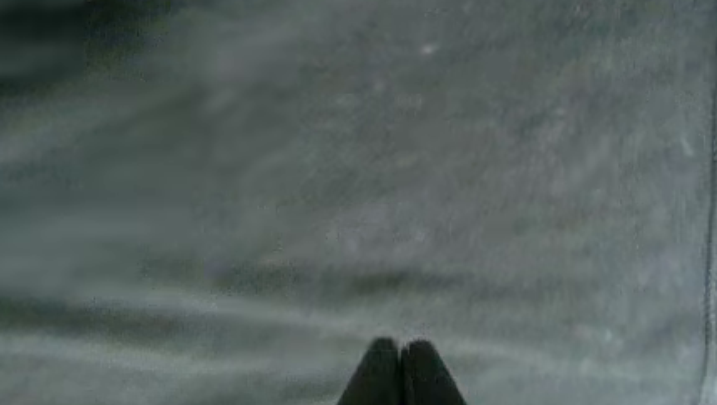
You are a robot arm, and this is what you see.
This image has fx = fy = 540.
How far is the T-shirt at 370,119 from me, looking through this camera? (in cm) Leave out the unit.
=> 15.8
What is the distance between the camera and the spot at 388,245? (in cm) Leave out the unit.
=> 18.1
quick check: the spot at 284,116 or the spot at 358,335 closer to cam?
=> spot at 284,116
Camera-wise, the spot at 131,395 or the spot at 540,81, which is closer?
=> spot at 540,81
